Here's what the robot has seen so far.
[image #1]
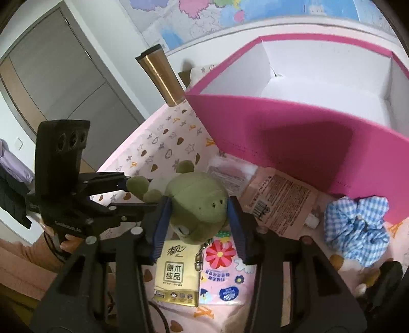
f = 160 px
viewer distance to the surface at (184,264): 12.9 centimetres.
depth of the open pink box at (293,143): 11.5 centimetres.
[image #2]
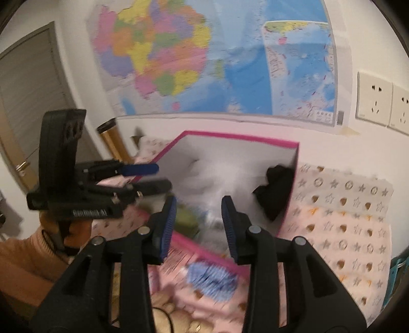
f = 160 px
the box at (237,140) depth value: 34.1 centimetres.
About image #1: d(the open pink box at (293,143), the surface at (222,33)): 38.3 centimetres.
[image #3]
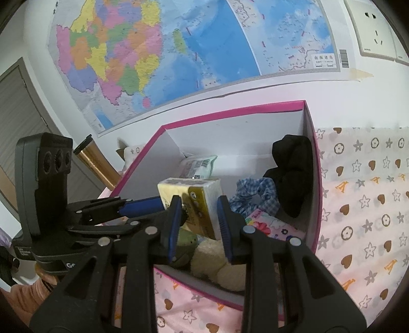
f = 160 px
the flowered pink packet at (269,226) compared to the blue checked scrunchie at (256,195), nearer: The flowered pink packet.
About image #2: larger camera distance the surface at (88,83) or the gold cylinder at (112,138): The surface at (88,83).
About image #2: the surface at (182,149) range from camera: 42.5 centimetres.
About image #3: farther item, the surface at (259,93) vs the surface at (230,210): The surface at (259,93).
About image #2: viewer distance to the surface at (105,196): 13.2 centimetres.
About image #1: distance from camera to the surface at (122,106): 126.0 centimetres.
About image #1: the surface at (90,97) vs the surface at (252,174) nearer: The surface at (252,174).
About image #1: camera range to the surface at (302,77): 24.2 centimetres.
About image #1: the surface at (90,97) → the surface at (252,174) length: 144.9 centimetres.
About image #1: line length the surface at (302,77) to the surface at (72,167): 42.5 centimetres.
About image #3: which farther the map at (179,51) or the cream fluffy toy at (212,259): The map.
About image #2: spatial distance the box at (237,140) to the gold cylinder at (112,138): 41.9 centimetres.
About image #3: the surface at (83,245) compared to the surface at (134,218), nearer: The surface at (83,245).
